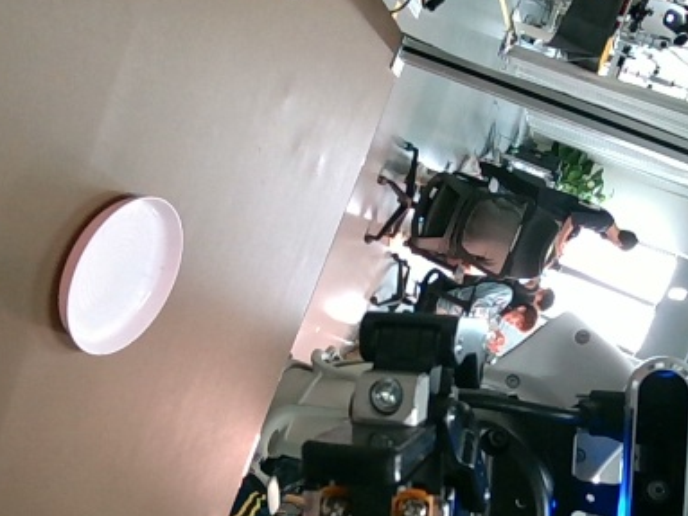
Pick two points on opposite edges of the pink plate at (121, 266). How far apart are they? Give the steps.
True size ≈ 18.4 cm
Edge pixels: (82, 348), (157, 198)
Size in pixels = sqrt((157 - 82)^2 + (348 - 198)^2) = 168 px
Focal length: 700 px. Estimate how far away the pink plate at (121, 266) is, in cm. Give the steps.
Distance from the camera = focal length * true size / size in pixels = 700 * 18.4 / 168 = 76.7 cm
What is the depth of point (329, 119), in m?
1.20
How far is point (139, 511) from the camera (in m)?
1.10
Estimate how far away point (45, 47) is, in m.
0.57
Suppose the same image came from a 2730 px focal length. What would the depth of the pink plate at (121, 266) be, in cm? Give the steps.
Distance from the camera = focal length * true size / size in pixels = 2730 * 18.4 / 168 = 299.0 cm
